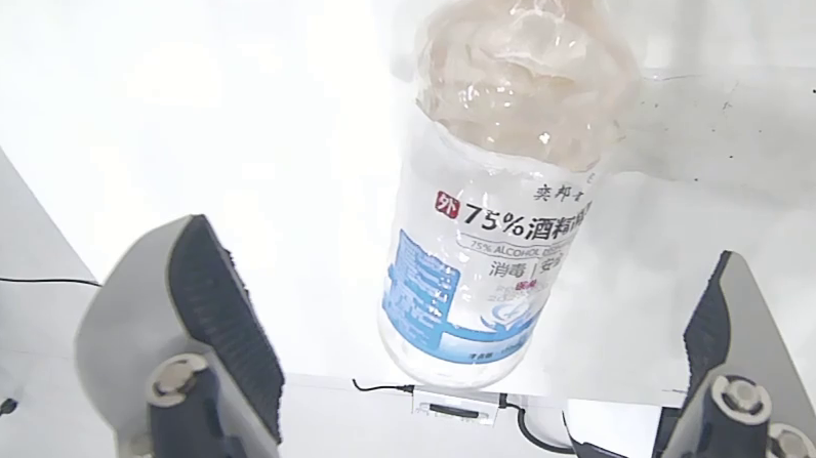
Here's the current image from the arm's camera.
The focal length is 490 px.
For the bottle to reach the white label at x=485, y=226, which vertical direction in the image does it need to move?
down
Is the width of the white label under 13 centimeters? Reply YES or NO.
YES
